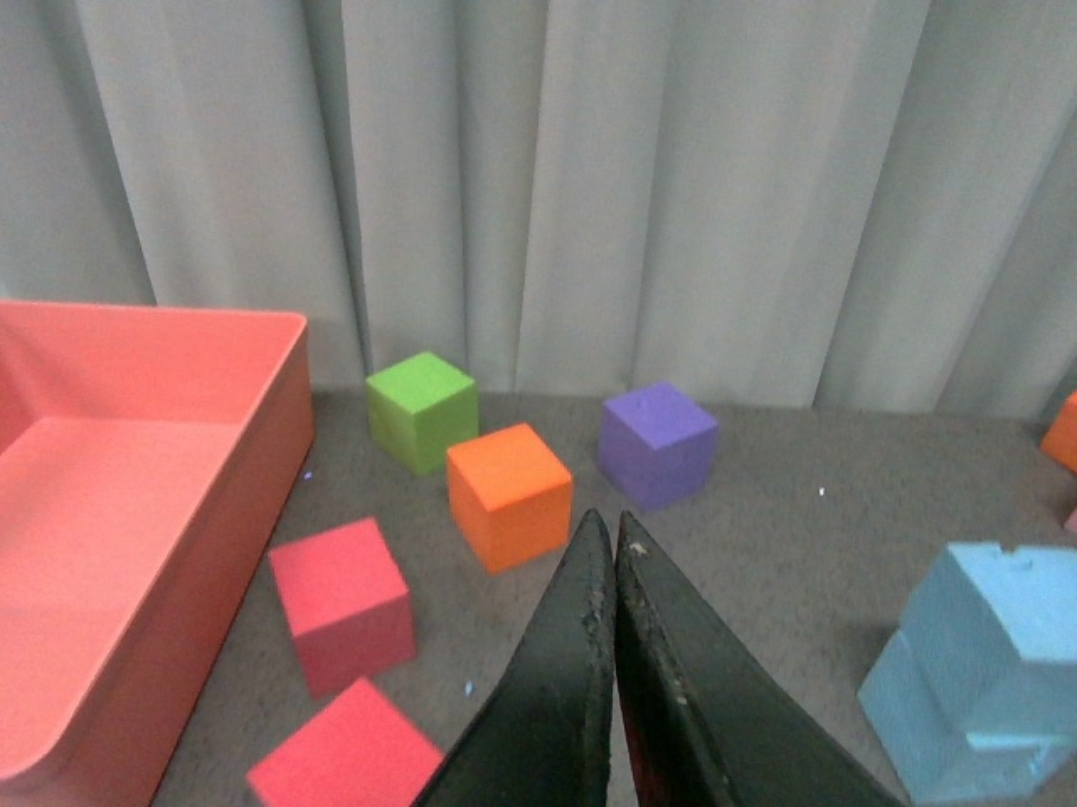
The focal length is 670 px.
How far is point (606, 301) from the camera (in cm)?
53.4
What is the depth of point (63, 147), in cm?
48.7
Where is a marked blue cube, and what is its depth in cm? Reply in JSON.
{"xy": [657, 436], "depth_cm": 45.5}
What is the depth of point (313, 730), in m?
0.28
